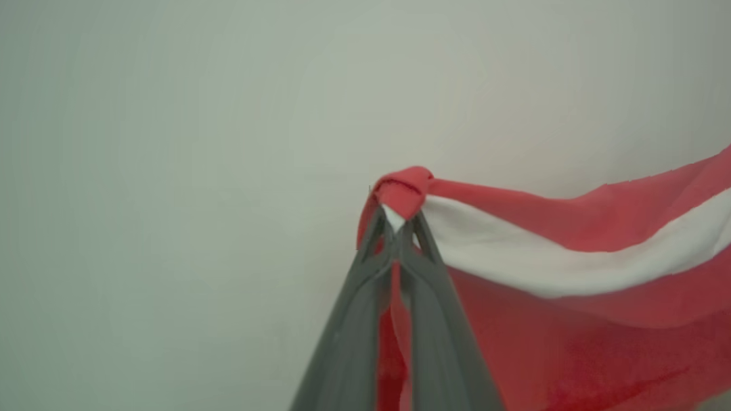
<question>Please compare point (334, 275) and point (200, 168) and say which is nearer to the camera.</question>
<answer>Point (200, 168)</answer>
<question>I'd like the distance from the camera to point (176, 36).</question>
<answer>27.8 cm</answer>
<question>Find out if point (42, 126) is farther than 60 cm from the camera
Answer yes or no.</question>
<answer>No</answer>
